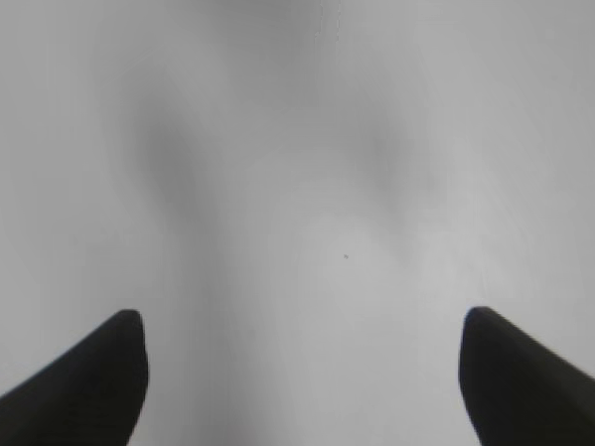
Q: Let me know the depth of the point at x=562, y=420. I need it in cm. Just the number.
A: 8.0
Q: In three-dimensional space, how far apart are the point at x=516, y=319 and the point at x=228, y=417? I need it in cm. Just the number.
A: 17.7
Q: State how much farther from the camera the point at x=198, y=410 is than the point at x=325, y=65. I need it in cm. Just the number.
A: 5.2
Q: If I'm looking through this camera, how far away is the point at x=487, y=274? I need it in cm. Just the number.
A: 26.5
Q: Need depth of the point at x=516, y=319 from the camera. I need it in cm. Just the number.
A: 26.6
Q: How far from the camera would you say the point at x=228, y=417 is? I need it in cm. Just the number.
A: 30.6
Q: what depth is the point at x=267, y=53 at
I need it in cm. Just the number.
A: 25.9
